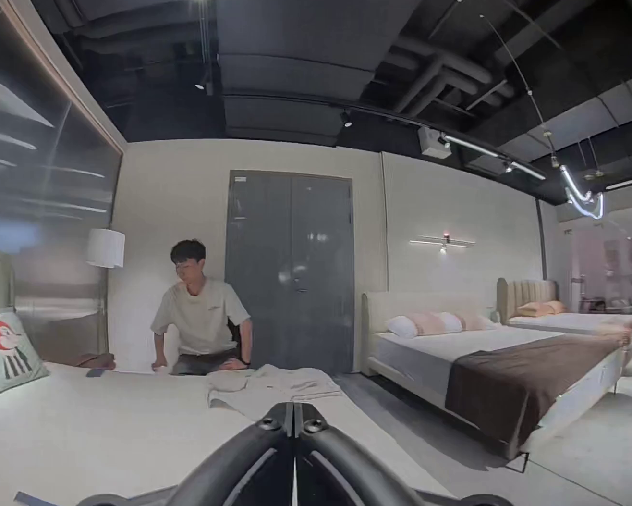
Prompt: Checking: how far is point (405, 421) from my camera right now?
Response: approximately 1.70 m

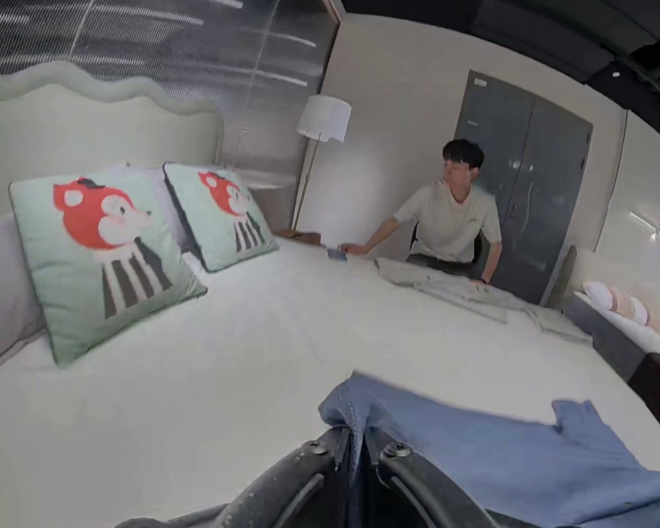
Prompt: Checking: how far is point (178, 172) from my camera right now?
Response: approximately 0.87 m

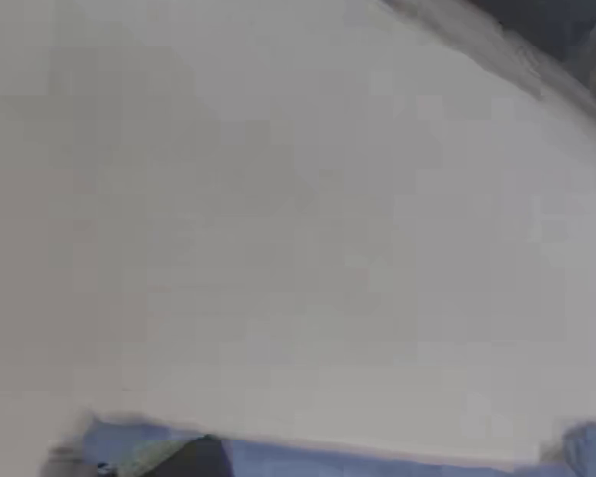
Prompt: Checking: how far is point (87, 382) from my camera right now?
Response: approximately 0.18 m

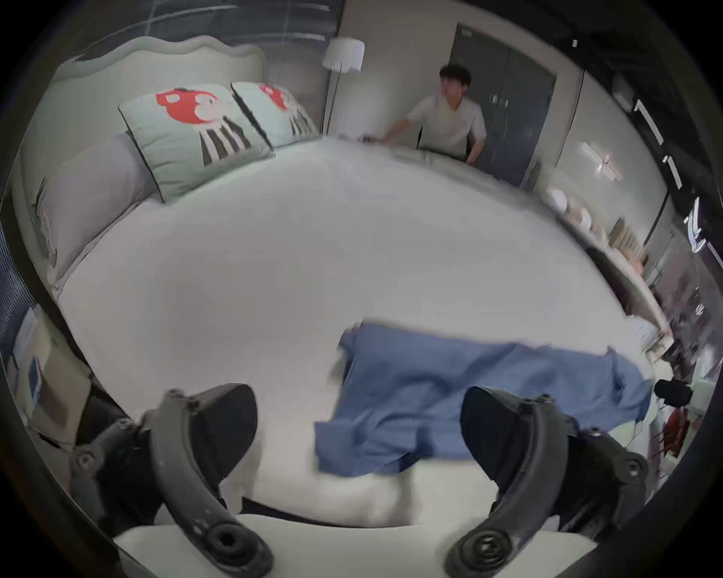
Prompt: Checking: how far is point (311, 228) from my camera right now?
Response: approximately 0.31 m

